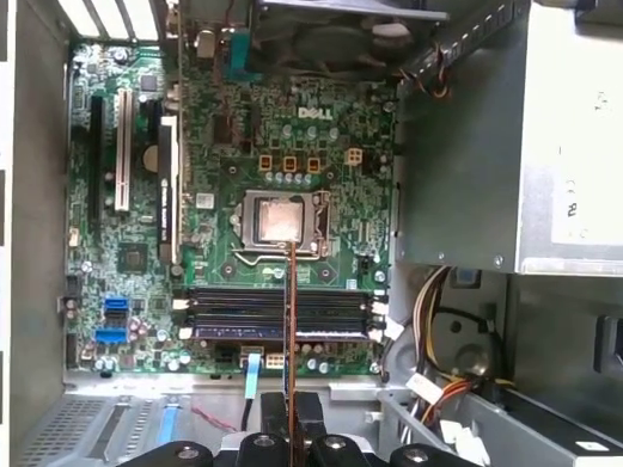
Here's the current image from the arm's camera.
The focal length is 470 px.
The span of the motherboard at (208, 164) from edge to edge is 24.5 cm.
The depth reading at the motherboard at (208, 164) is 35.6 cm.
